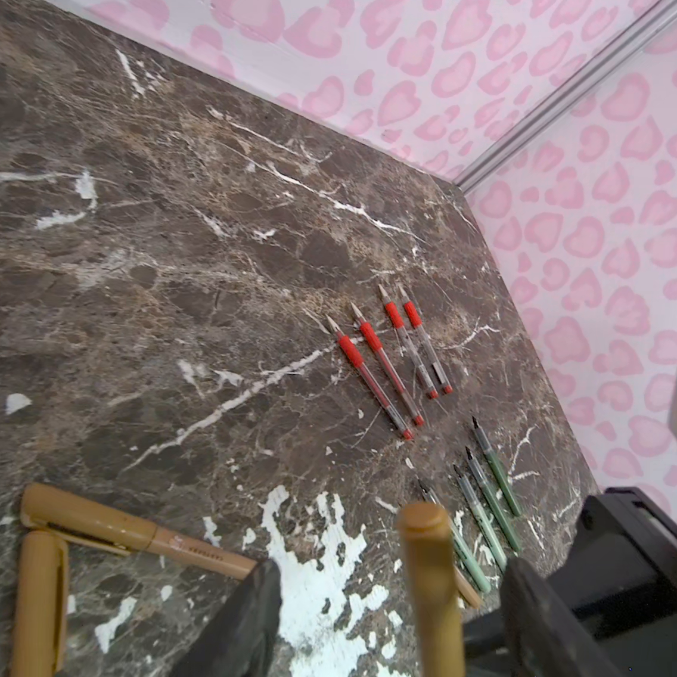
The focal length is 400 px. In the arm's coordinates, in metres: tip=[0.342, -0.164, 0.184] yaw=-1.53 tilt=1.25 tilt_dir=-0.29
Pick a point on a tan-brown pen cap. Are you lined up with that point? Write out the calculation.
Tan-brown pen cap: at (42, 588)
Where the gripper would land if lowered straight down: (392, 577)
Offset right in the picture ≈ -0.046 m
Offset up in the picture ≈ 0.011 m, ignoring height (the point only appears below the landing spot because of the viewpoint)
Picture right, in the arm's axes = (cos(yaw), sin(yaw)) = (cos(-1.53), sin(-1.53)) = (0.041, -0.999)
Picture up, in the arm's axes = (-sin(yaw), cos(yaw)) = (0.999, 0.041)
Move = offset right × picture right + offset up × picture up = -0.046 × (0.041, -0.999) + 0.011 × (0.999, 0.041) = (0.009, 0.046) m
Target = tip + move = (0.342, -0.164) + (0.009, 0.046) = (0.351, -0.118) m
Length of the move = √(0.009² + 0.046²) = 0.047 m
Lined up (within 0.02 m)? 0.047 ≥ 0.02, so no
